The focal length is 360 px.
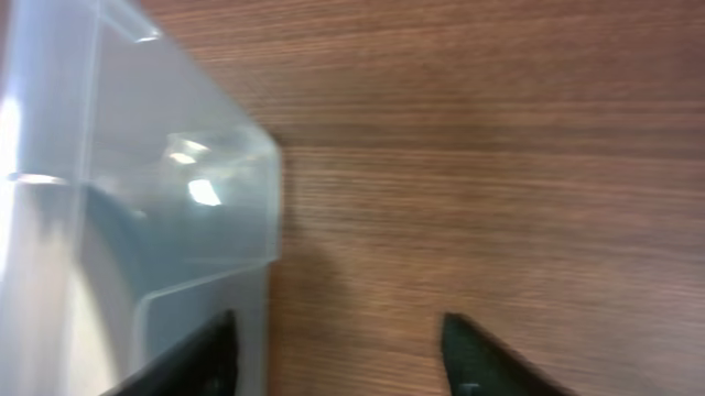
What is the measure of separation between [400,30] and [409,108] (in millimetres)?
45

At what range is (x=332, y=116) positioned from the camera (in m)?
0.194

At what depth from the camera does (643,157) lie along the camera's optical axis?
0.156 metres

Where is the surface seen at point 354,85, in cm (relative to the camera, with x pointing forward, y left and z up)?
(19.4, -0.3, 6.1)

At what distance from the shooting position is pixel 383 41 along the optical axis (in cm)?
19.3

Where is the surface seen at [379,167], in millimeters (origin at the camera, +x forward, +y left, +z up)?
(183, -15, 15)

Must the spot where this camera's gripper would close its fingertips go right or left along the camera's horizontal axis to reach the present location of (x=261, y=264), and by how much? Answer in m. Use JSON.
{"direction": "left", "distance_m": 0.046}

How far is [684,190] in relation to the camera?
0.151 metres

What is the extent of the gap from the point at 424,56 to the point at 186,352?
0.567 feet

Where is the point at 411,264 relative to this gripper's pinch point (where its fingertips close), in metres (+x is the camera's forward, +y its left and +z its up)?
(0.078, -0.030, 0.002)

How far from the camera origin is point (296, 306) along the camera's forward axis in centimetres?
18.3

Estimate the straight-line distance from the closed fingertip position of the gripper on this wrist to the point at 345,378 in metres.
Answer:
0.095

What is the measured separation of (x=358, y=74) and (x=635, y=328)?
0.174m

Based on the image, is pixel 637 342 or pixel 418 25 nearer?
pixel 637 342

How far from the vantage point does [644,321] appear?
5.83 inches

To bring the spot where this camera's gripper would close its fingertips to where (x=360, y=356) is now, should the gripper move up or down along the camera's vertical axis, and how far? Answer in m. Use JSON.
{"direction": "down", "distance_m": 0.043}

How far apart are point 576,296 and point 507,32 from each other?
13.0cm

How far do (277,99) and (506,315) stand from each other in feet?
0.530

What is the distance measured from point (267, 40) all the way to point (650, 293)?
22.8cm

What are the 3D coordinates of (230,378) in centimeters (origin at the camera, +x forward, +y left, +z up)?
(8.5, 2.8, -4.4)

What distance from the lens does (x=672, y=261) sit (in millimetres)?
149

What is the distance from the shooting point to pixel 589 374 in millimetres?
150

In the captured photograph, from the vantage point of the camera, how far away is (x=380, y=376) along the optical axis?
6.66 inches

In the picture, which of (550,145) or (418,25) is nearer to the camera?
(550,145)

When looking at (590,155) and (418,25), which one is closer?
(590,155)
